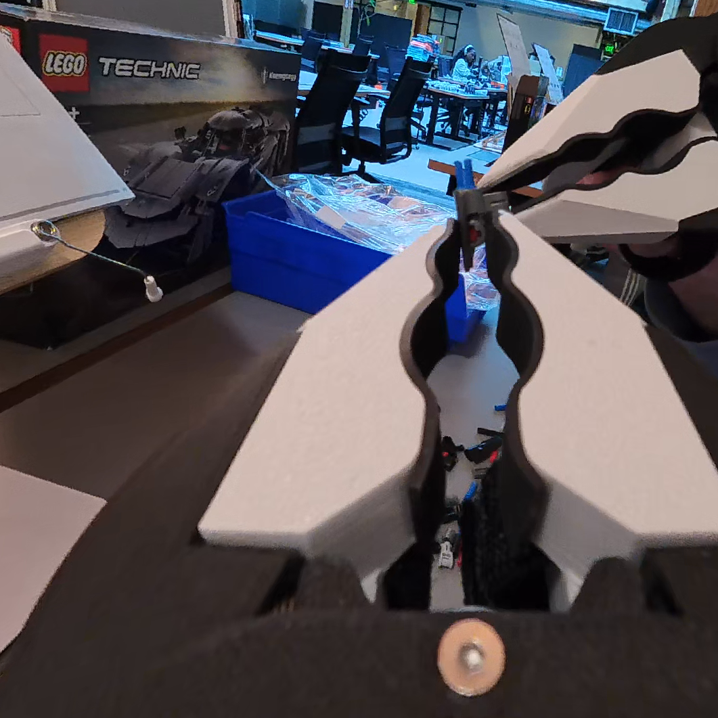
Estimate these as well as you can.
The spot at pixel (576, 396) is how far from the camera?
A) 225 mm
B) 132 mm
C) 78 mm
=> C
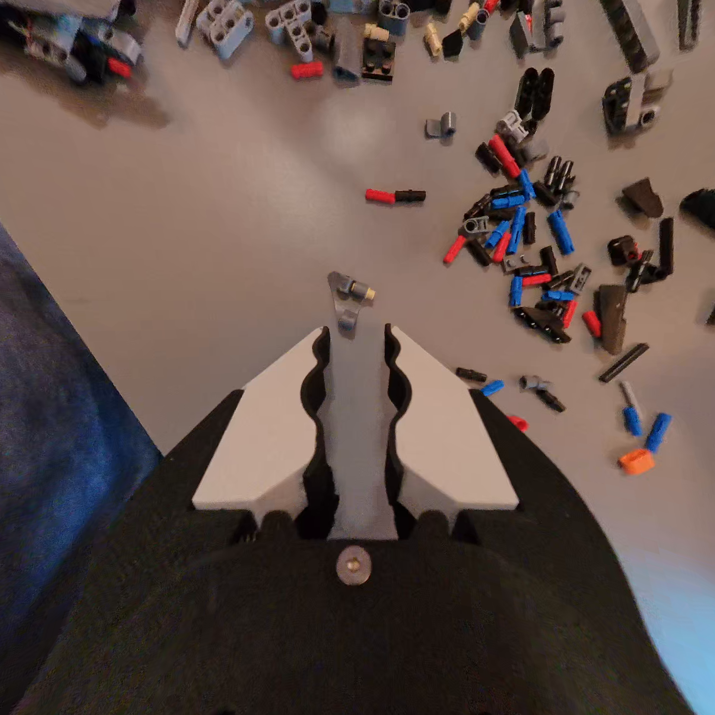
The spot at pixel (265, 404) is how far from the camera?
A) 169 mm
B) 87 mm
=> B
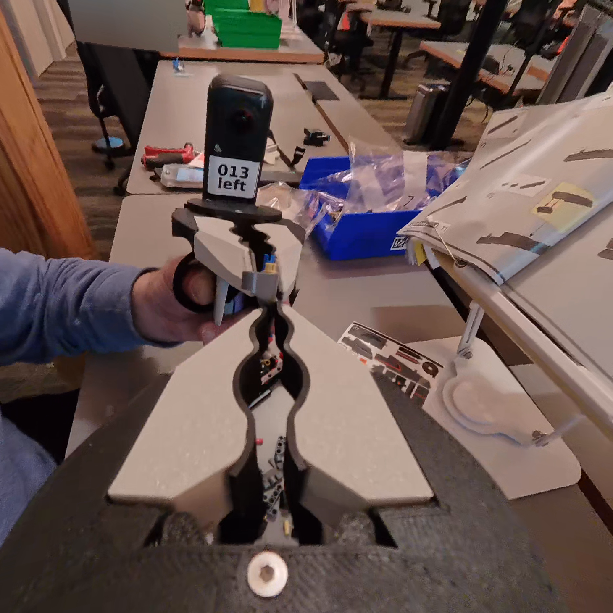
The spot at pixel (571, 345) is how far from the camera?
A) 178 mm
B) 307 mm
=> B
